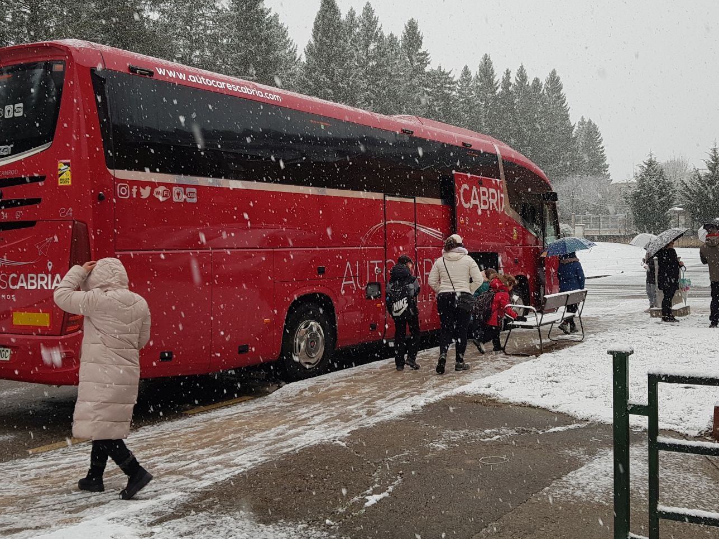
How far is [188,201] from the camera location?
27.3ft

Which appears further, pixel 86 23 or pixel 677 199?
pixel 677 199

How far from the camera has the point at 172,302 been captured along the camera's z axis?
26.7 ft

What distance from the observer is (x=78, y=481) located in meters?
5.81

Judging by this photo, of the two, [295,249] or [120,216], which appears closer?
[120,216]

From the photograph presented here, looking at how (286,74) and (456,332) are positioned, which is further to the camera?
(286,74)

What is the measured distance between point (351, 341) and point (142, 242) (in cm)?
410

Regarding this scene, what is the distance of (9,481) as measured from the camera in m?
6.01

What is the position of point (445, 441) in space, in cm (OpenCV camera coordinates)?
(73, 145, 663)

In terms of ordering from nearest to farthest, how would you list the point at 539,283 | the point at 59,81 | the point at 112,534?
1. the point at 112,534
2. the point at 59,81
3. the point at 539,283

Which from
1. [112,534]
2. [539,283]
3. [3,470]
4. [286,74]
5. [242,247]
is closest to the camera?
[112,534]

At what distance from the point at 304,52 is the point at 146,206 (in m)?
61.2

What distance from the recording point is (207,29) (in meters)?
58.8

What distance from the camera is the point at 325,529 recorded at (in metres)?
4.70

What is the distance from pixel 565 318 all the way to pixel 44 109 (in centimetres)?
926

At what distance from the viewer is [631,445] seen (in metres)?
6.42

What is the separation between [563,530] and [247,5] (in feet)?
182

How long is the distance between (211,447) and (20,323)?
245cm

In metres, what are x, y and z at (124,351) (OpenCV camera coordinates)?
(-1.67, 0.58, 5.55)

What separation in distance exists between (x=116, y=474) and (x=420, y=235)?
295 inches

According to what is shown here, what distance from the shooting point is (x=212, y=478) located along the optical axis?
5743 millimetres

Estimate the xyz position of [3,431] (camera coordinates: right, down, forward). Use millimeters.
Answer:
(-3635, 1643, 8038)

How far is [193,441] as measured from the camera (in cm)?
699
